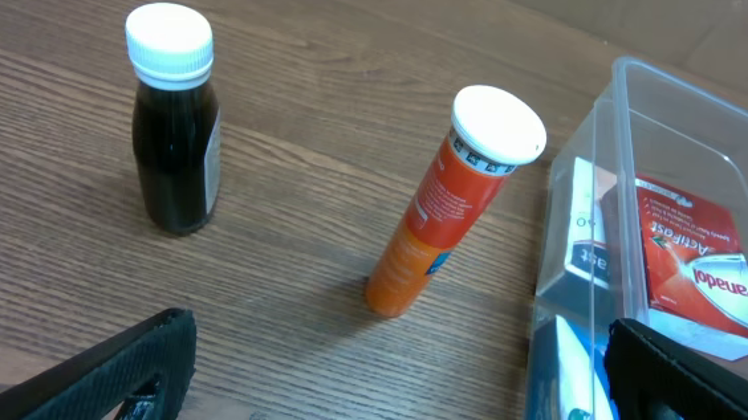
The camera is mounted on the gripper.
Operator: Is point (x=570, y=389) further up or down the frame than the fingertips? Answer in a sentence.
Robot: Point (x=570, y=389) is further down in the frame.
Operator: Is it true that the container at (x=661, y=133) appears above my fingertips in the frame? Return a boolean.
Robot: True.
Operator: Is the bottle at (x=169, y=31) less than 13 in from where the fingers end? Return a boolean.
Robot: True
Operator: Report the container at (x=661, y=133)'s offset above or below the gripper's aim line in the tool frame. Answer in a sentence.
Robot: Go 1.3 in down.
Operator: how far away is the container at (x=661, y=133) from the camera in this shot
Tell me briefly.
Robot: 12.2 in, roughly.
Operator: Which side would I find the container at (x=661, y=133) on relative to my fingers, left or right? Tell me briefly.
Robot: The container at (x=661, y=133)? right.
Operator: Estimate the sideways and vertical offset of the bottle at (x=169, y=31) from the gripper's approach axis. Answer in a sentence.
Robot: Move 3.3 in left and 2.1 in up.
